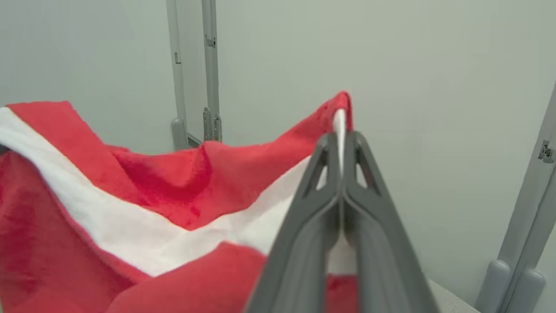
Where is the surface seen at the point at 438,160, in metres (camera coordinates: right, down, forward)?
(0.320, 0.011, 0.682)

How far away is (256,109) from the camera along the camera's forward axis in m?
1.082

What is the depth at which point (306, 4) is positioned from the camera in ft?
2.667

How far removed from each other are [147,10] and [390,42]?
0.692 m

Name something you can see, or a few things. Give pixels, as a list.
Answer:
- garment (155,203)

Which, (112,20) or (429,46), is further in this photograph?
(112,20)

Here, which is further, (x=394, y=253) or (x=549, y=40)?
(x=549, y=40)

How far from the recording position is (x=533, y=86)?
0.510m

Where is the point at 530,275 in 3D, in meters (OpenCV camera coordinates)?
(0.460, 0.221, 0.618)

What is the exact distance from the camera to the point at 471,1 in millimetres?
537

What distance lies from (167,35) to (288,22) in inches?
15.72

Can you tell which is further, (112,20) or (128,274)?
(112,20)

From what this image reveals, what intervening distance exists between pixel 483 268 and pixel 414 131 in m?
0.301

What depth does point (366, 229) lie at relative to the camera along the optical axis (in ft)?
0.235

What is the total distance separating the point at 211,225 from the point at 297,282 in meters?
0.132

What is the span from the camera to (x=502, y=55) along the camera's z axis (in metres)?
0.529

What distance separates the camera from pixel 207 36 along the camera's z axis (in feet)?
3.689

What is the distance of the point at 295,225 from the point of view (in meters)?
0.074
